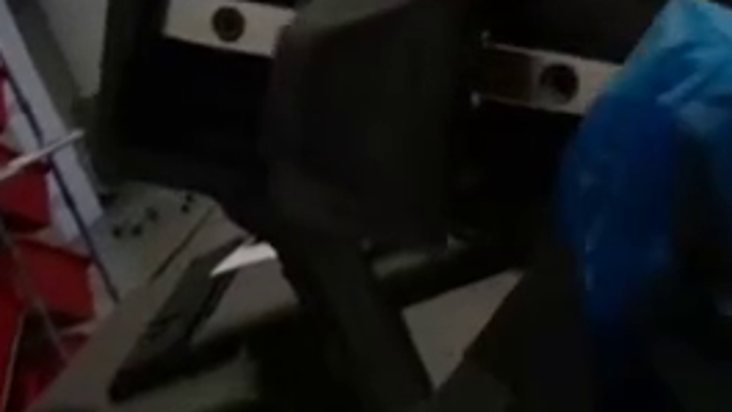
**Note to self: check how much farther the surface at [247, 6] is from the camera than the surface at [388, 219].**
3.6 cm

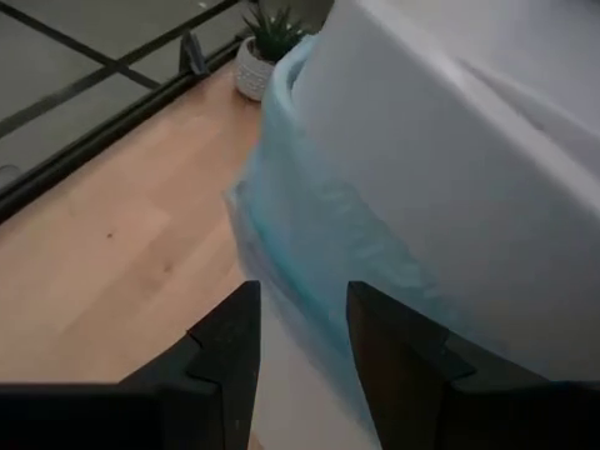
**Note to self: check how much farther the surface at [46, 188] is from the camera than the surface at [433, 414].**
34.6 cm

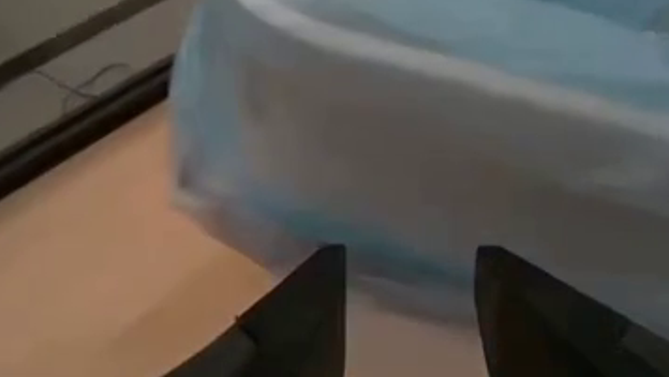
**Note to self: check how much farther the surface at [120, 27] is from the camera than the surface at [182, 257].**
129.3 cm

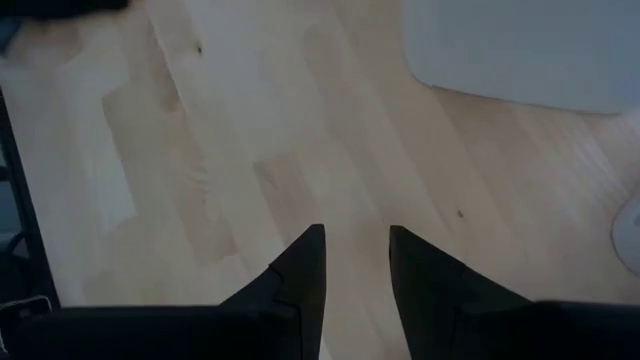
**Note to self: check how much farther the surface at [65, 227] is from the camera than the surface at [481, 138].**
8.1 cm

